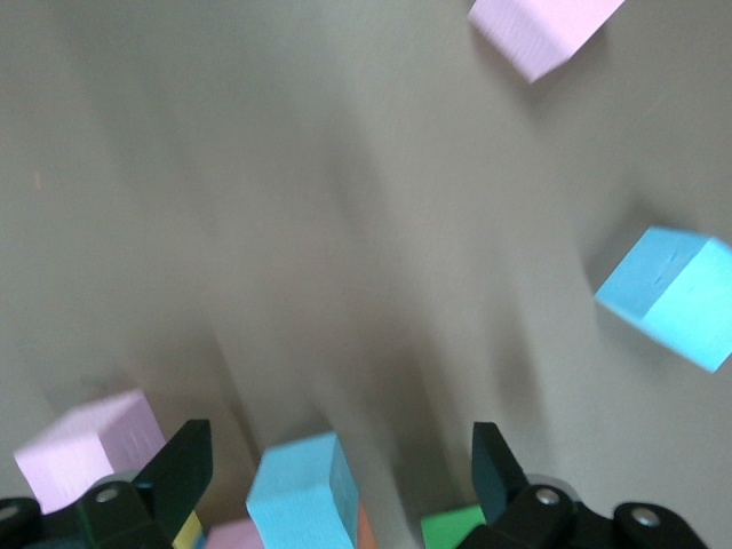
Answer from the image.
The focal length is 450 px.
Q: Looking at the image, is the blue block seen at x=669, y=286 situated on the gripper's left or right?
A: right
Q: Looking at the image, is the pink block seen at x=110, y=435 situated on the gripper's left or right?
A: left
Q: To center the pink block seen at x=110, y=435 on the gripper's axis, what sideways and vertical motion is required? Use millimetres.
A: left by 163 and down by 53
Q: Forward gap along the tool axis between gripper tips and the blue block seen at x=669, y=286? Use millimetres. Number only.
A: 99
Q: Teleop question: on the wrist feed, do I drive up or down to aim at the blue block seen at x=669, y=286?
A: up
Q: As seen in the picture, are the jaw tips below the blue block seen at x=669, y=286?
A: yes
